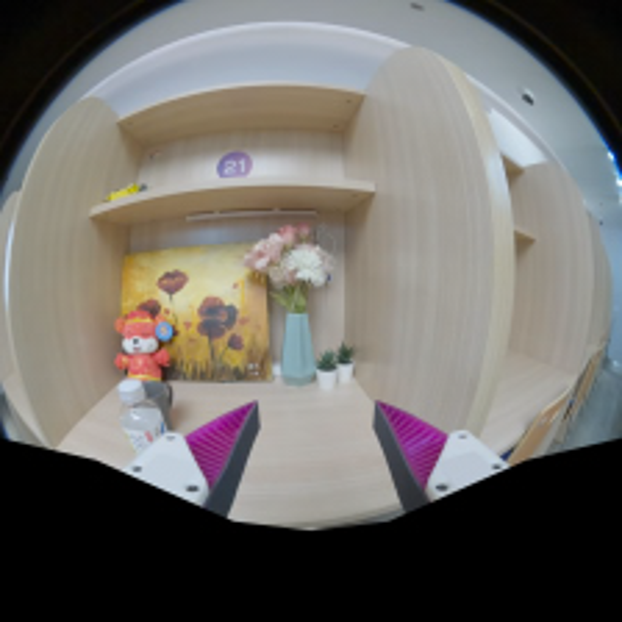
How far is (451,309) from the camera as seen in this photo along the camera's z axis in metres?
0.284

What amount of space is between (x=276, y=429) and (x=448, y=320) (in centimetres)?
38.3

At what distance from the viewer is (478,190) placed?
20.2 cm

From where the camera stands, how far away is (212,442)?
0.099 m

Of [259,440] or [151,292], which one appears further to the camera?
[151,292]

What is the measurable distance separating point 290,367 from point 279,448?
25.8 cm

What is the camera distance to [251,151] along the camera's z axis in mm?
659

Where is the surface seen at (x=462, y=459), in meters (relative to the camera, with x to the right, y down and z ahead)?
(0.062, 0.062, 0.070)

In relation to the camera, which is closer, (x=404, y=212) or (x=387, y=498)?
(x=387, y=498)

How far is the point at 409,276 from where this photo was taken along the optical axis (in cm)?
39.1

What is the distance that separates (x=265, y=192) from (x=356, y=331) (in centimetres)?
43.9

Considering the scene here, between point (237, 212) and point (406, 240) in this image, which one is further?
point (237, 212)

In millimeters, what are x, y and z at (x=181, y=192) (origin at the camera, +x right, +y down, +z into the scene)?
(-286, -258, 433)

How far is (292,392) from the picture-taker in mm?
617

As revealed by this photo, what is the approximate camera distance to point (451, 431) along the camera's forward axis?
0.263m

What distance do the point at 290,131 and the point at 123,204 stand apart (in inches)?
22.77

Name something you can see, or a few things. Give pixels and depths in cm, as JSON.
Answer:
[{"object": "purple clock", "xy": [234, 167], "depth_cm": 66.3}, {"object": "light wooden tabletop", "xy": [306, 431], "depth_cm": 45.0}, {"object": "fox toy", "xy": [143, 348], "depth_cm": 52.5}, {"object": "pale blue vase", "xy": [298, 345], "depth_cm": 62.2}, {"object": "wooden shelf", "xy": [237, 192], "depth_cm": 49.8}, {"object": "yellow flower painting", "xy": [201, 301], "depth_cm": 64.8}]

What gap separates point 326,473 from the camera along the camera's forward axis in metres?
0.329
